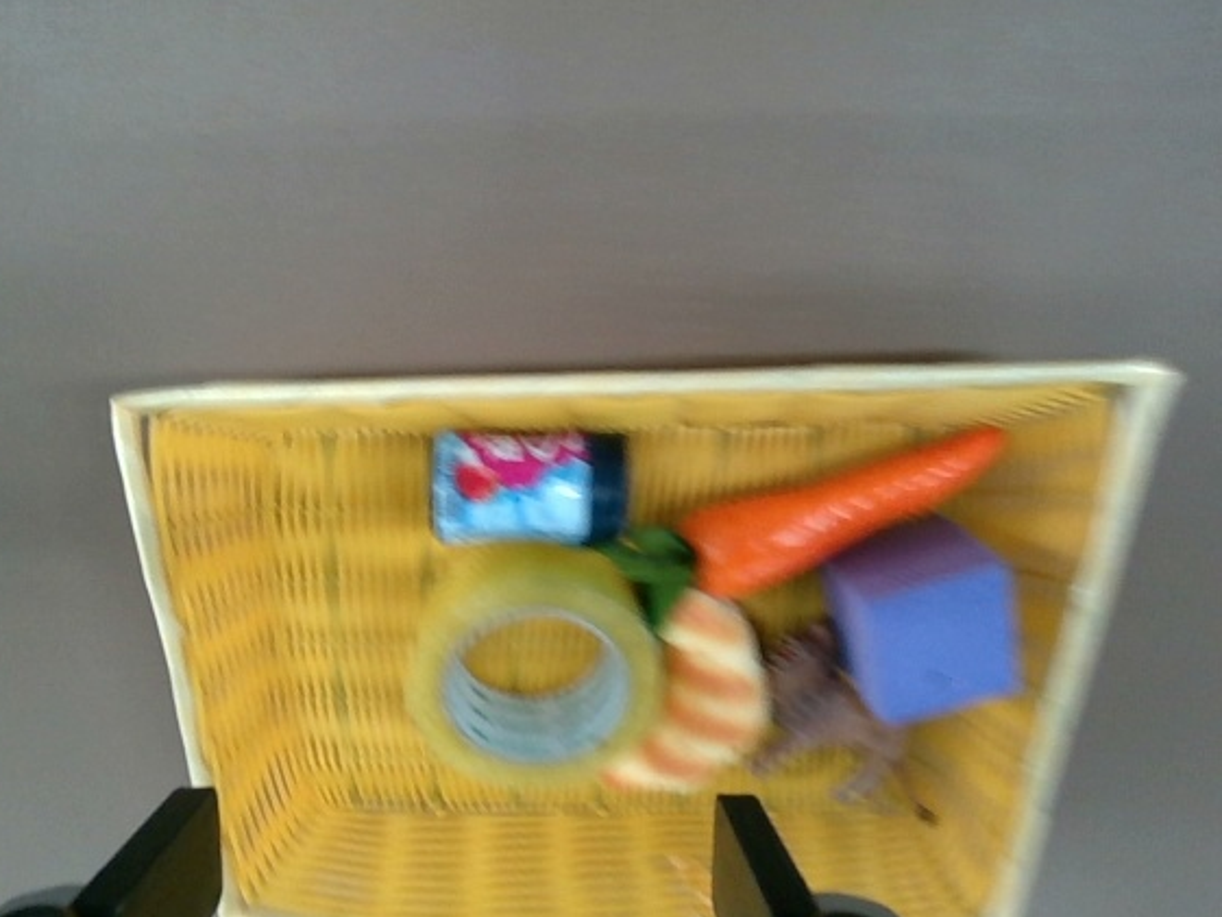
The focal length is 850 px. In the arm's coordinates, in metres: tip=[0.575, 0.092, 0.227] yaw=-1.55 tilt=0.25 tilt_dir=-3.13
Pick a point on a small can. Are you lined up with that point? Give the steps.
Small can: at (504, 486)
Going straight down, the gripper lands at: (498, 489)
Offset right in the image ≈ 0.003 m
Offset up in the image ≈ 0.001 m
Image right, in the arm's axes = (cos(yaw), sin(yaw)) = (cos(-1.55), sin(-1.55)) = (0.021, -1.000)
Image up, in the arm's axes = (-sin(yaw), cos(yaw)) = (1.000, 0.021)
Move = offset right × image right + offset up × image up = 0.003 × (0.021, -1.000) + 0.001 × (1.000, 0.021) = (0.001, -0.003) m
New position = tip + move = (0.575, 0.092) + (0.001, -0.003) = (0.576, 0.089) m
Length of the move = √(0.001² + (-0.003)²) = 0.003 m
Lined up (within 0.02 m)? 0.003 < 0.02, so yes
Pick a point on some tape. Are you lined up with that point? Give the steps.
Tape: at (512, 602)
Going straight down, the gripper lands at: (498, 489)
Offset right in the image ≈ 0.005 m
Offset up in the image ≈ -0.049 m
Image right, in the arm's axes = (cos(yaw), sin(yaw)) = (cos(-1.55), sin(-1.55)) = (0.021, -1.000)
Image up, in the arm's axes = (-sin(yaw), cos(yaw)) = (1.000, 0.021)
Move = offset right × image right + offset up × image up = 0.005 × (0.021, -1.000) + (-0.049) × (1.000, 0.021) = (-0.049, -0.006) m
New position = tip + move = (0.575, 0.092) + (-0.049, -0.006) = (0.526, 0.086) m
Length of the move = √((-0.049)² + (-0.006)²) = 0.049 m
Lined up (within 0.02 m)? 0.049 ≥ 0.02, so no
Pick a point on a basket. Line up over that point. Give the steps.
Basket: at (295, 558)
Going straight down, the gripper lands at: (498, 489)
Offset right in the image ≈ -0.097 m
Offset up in the image ≈ -0.050 m
Image right, in the arm's axes = (cos(yaw), sin(yaw)) = (cos(-1.55), sin(-1.55)) = (0.021, -1.000)
Image up, in the arm's axes = (-sin(yaw), cos(yaw)) = (1.000, 0.021)
Move = offset right × image right + offset up × image up = -0.097 × (0.021, -1.000) + (-0.050) × (1.000, 0.021) = (-0.052, 0.096) m
New position = tip + move = (0.575, 0.092) + (-0.052, 0.096) = (0.523, 0.188) m
Length of the move = √((-0.052)² + 0.096²) = 0.109 m
Lined up already (within 0.02 m)? 0.109 ≥ 0.02, so no
